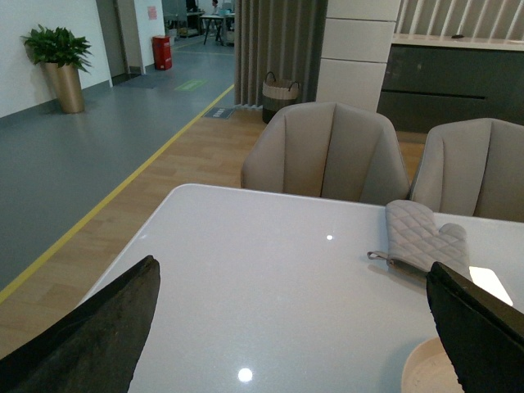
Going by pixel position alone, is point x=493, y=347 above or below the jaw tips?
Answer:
Below
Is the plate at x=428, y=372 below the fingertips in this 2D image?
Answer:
Yes
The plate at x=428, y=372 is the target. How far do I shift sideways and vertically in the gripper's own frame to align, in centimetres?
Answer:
Right by 20.9 centimetres; down by 33.5 centimetres
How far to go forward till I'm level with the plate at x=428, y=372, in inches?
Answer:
6.9 inches
